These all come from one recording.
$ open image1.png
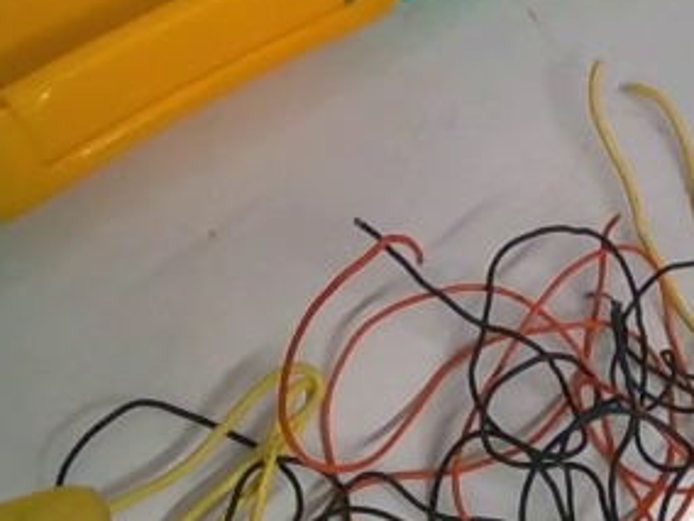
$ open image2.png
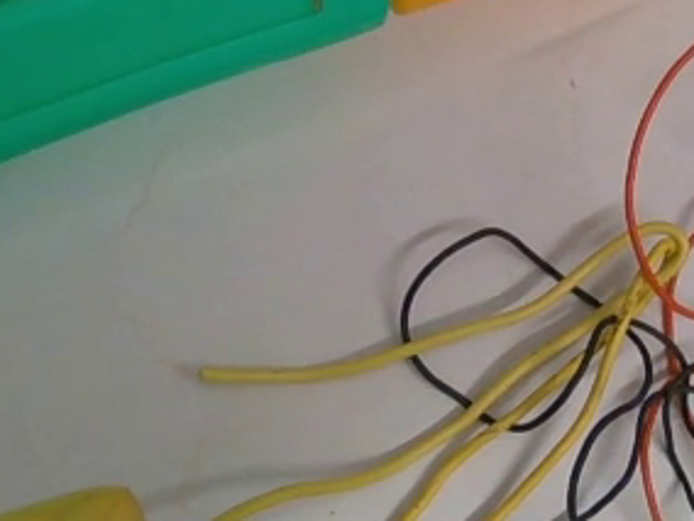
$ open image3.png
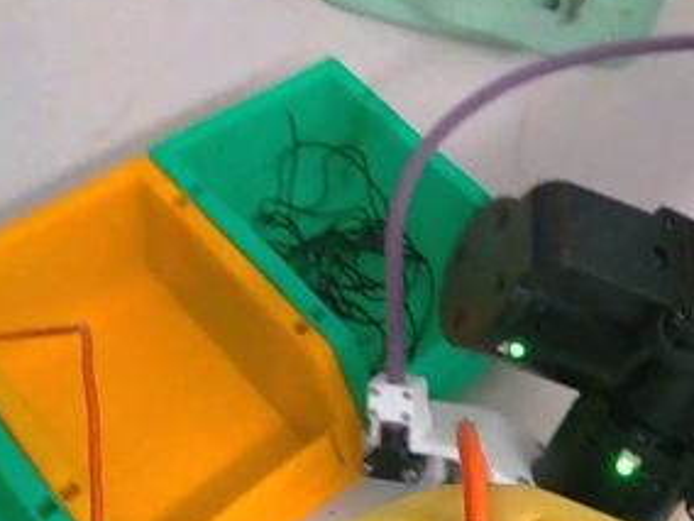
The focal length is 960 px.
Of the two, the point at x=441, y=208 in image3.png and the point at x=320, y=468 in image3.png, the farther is the point at x=441, y=208 in image3.png.
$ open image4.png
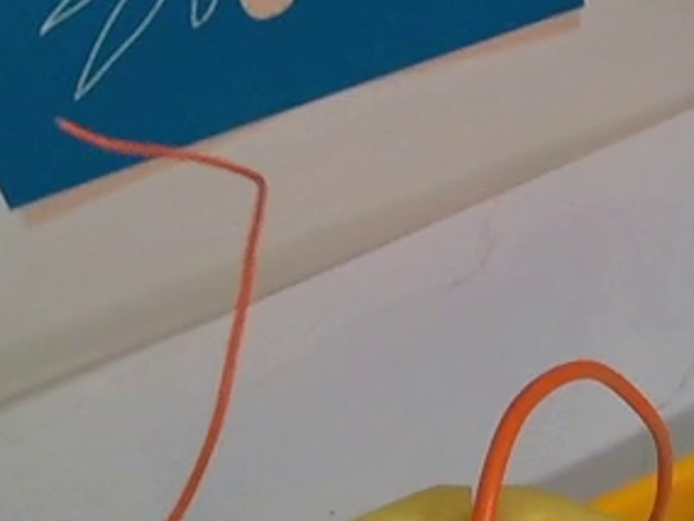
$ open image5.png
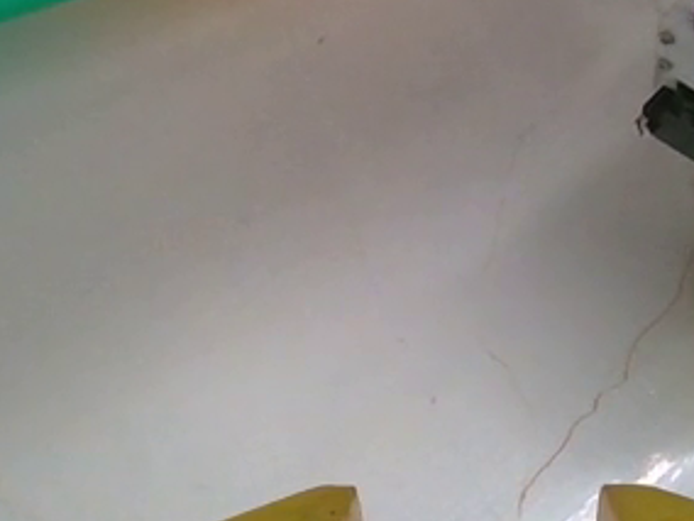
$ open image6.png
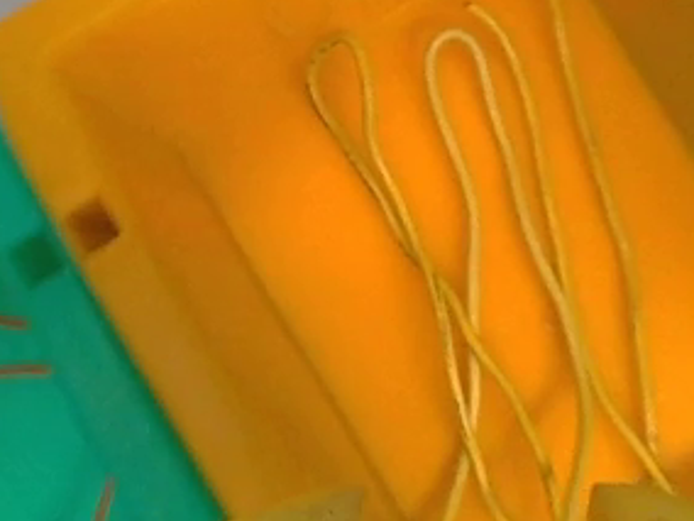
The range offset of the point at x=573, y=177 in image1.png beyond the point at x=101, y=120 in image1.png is 6 centimetres.
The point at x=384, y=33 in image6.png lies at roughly 21 centimetres from the camera.
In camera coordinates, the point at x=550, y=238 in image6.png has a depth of 21 centimetres.
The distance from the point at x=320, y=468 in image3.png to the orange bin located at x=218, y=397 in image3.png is 8 centimetres.
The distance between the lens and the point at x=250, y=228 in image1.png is 27 centimetres.
